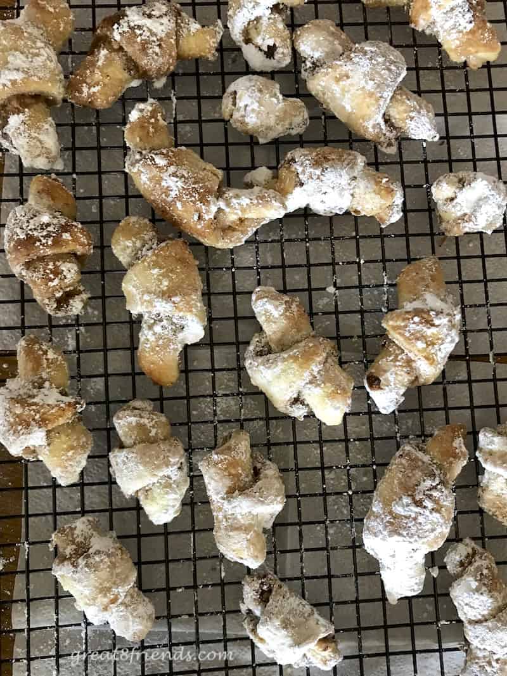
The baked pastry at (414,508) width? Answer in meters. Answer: About 0.036 m across.
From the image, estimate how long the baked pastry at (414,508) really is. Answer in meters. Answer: My estimate is 0.078 m.
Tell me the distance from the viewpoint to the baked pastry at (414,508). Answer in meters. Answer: I'd estimate 0.473 m.
